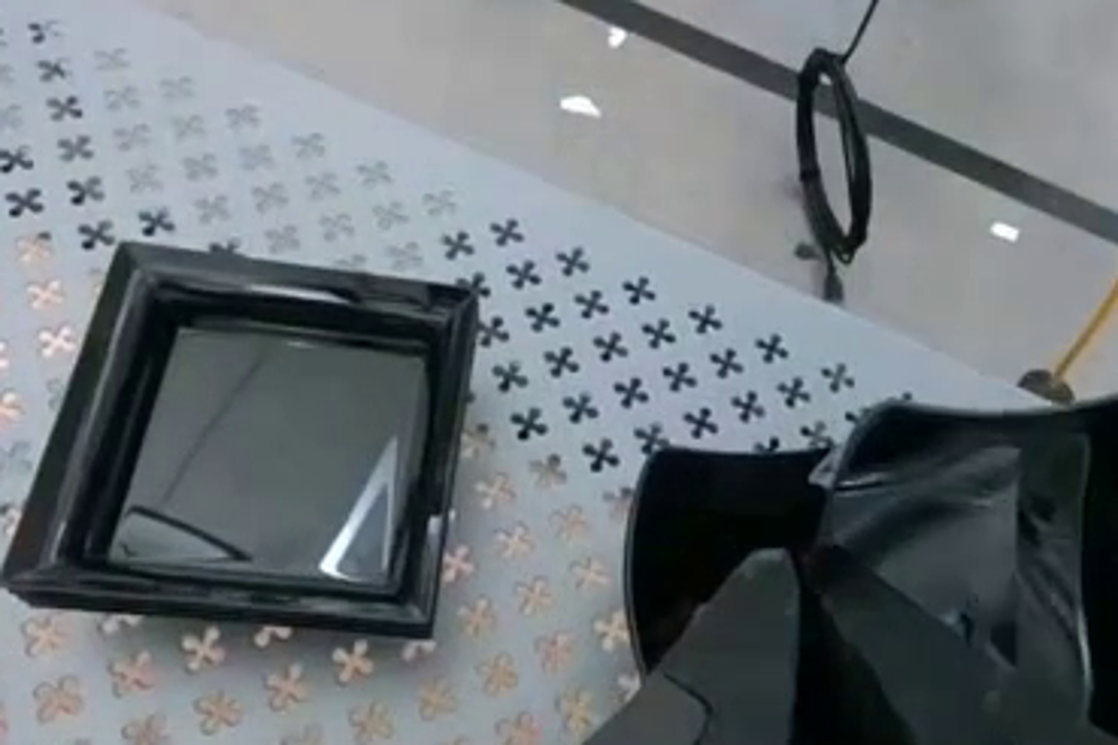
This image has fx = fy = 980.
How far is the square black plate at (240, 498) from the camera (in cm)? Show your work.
Real size ≈ 6.4 cm
Opposite edges: (59, 419), (453, 474)
Size in pixels = √((453 - 59)² + (474 - 419)²) = 398 px
Depth = focal length × real size / size in pixels = 980 × 6.4 / 398 = 15.8 cm
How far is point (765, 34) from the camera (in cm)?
169.0
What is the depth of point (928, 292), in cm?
150.7
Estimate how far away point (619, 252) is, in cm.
21.9
